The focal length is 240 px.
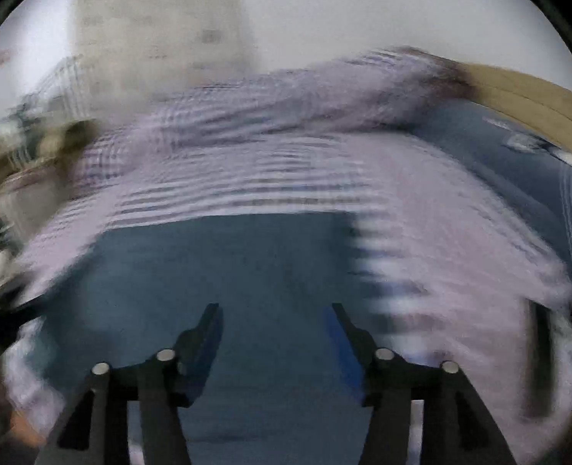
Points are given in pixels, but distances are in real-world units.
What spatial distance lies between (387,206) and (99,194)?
3.258 feet

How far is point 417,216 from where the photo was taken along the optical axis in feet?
1.222

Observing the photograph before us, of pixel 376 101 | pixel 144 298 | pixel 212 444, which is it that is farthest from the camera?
pixel 376 101

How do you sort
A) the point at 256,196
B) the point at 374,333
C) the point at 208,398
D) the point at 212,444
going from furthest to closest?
the point at 256,196, the point at 374,333, the point at 208,398, the point at 212,444

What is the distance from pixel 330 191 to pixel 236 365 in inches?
14.27

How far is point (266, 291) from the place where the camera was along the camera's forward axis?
0.900 feet

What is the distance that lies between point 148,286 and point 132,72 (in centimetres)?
146.8

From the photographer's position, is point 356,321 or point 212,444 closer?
point 212,444

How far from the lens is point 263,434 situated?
0.147m

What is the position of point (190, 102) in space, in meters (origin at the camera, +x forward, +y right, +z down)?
(0.763, -0.363, -0.510)

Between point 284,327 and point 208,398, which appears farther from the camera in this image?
point 284,327

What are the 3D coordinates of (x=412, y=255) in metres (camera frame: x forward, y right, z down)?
(0.300, 0.181, 0.030)

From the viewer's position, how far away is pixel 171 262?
326mm

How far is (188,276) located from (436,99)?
1.005m

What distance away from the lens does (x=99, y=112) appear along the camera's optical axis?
1.073 metres

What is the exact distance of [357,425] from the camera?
144mm

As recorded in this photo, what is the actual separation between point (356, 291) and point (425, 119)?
0.838 meters

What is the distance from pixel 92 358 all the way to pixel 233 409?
0.659ft

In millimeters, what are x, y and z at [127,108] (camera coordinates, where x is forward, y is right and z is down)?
(1100, -996, -819)

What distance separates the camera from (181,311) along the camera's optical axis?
25.5 centimetres

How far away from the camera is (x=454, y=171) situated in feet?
1.667

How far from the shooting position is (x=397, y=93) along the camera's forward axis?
26.87 inches

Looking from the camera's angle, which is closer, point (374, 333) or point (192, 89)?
point (374, 333)
